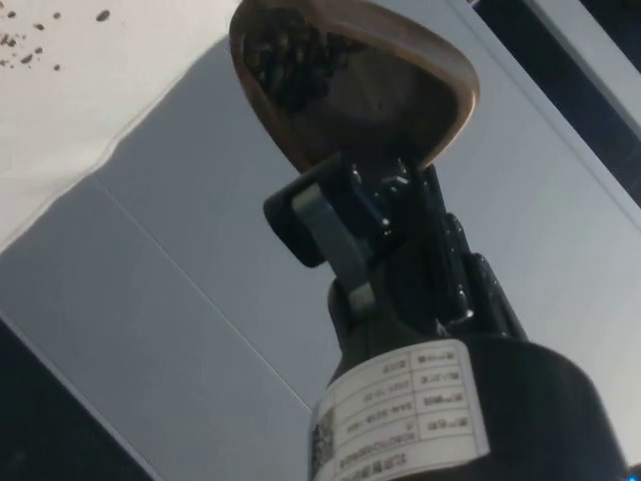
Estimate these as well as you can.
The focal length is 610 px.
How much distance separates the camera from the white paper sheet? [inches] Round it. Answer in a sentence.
The camera depth at the white paper sheet is 19 inches.
